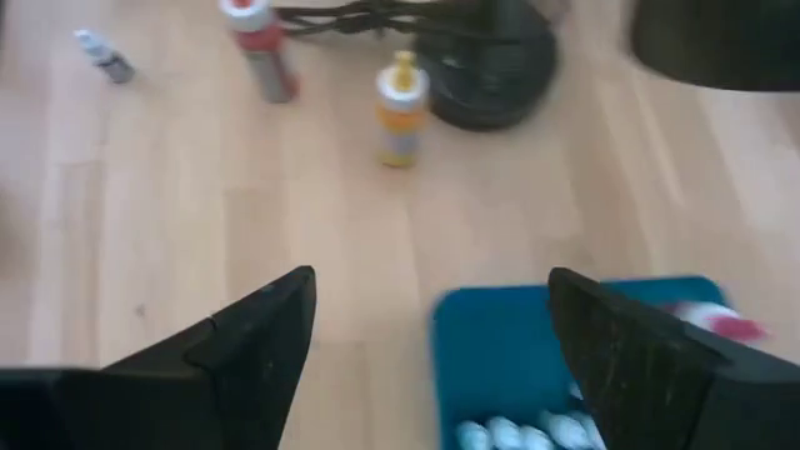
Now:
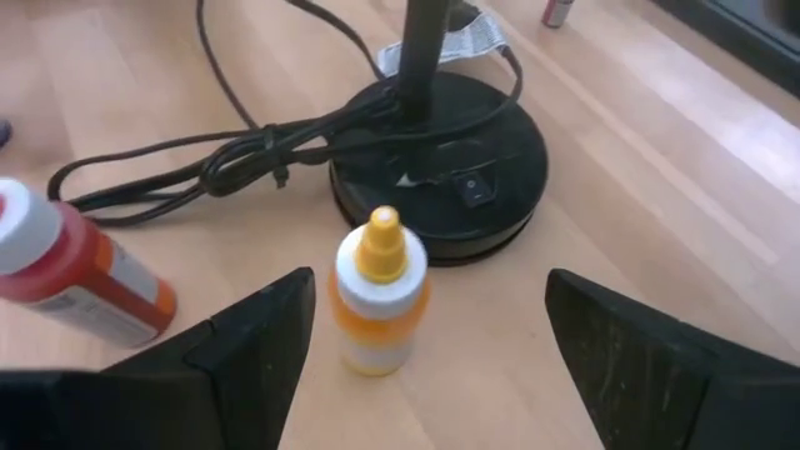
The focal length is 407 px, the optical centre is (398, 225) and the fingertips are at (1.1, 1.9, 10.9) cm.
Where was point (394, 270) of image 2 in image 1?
[409, 84]
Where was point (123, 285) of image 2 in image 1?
[280, 60]
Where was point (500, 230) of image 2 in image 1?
[499, 113]
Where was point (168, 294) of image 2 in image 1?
[297, 79]
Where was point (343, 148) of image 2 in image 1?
[422, 27]
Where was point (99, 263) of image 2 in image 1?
[275, 45]
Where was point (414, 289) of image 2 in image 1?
[418, 98]
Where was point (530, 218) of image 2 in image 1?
[524, 115]
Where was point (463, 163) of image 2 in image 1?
[497, 65]
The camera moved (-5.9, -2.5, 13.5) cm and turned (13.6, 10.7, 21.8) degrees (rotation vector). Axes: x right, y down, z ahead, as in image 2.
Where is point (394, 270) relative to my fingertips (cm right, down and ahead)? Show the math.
In image 1: (409, 84)
Lens distortion: small
Corrected for the turn = (409, 84) rotated by (-13.6, -10.7, -21.8) degrees = (301, 202)
Shift in x = 301 − 394 = -93 px
Pixels from centre = 301 − 398 = -97 px
Depth = (focal length × move right − pixels from centre × move ahead) ÷ shift = (407 × (-5.9) − (-97) × 13.5) ÷ (-93) = (-2401.3 − (-1309.5)) ÷ (-93) = -1091.8 ÷ (-93) = 11.7 cm
Right of the camera = (x − centre x) × depth ÷ focal length = (394 − 398) × 11.7 ÷ 407 = -0.1 cm
Down from the camera = (y − centre y) × depth ÷ focal length = (270 − 225) × 11.7 ÷ 407 = 1.3 cm
From the fingertips = (right, down, depth) − fingertips = (-0.1, 1.3, 11.7) − (1.1, 1.9, 10.9) = (-1.2, -0.6, 0.8) cm
Would closing now pinch that exact spot? maybe
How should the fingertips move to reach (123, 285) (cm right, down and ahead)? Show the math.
In image 1: (280, 60)
Lens distortion: small
Corrected for the turn = (280, 60) rotated by (-13.6, -10.7, -21.8) degrees = (164, 224)
Shift in y = 224 − 285 = -61 px
Pixels from centre = 224 − 225 = -1 px
Depth = (focal length × move down − pixels from centre × move ahead) ÷ shift = (407 × (-2.5) − (-1) × 13.5) ÷ (-61) = (-1017.5 − (-13.5)) ÷ (-61) = -1004 ÷ (-61) = 16.5 cm
Right of the camera ≈ -11.3 cm
Down from the camera ≈ 2.5 cm
From the fingertips = (right, down, depth) − fingertips = (-11.3, 2.5, 16.5) − (1.1, 1.9, 10.9) = (-12.4, 0.6, 5.6) cm
Would closing now pinch that exact spot? no
